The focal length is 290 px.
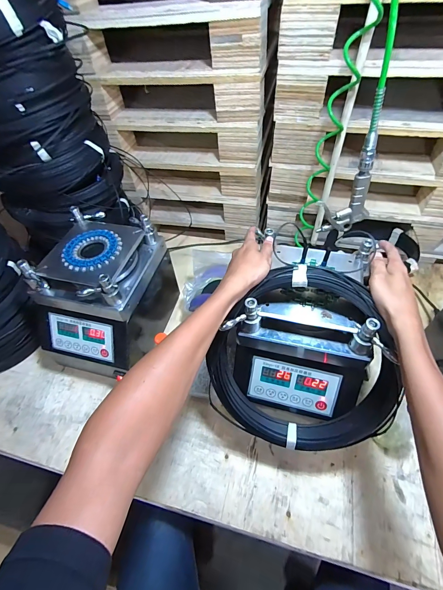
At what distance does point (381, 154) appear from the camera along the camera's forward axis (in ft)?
2.80

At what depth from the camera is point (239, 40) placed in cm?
67.9

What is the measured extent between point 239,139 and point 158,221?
19.51 inches

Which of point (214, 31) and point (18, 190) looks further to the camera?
point (18, 190)

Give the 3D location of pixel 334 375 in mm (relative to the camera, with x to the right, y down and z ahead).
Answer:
(193, 137, 492)

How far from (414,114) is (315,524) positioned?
95.2 cm

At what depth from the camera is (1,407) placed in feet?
2.23

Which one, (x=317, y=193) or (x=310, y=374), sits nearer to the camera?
(x=310, y=374)

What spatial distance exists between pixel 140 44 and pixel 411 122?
1.10 meters

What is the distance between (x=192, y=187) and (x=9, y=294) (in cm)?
69.8

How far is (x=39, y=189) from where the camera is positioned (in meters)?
0.76

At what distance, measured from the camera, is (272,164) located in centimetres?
86.7

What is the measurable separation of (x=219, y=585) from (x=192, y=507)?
0.82 m

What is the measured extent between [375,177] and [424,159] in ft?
0.45

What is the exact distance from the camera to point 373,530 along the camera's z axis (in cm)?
49.8

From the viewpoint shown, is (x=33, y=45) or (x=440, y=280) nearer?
(x=33, y=45)

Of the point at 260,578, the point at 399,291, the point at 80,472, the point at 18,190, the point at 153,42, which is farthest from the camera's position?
the point at 153,42

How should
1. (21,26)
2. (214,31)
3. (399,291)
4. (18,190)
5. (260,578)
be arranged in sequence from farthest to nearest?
(260,578) > (18,190) > (214,31) > (21,26) > (399,291)

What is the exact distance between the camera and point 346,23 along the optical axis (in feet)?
2.05

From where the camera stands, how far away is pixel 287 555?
1014mm

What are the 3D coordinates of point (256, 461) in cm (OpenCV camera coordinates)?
(6.9, 33.2, 57.2)

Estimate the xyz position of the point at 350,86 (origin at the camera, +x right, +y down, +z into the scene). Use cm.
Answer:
(27.7, -45.0, 62.0)

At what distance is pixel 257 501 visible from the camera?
0.54 meters
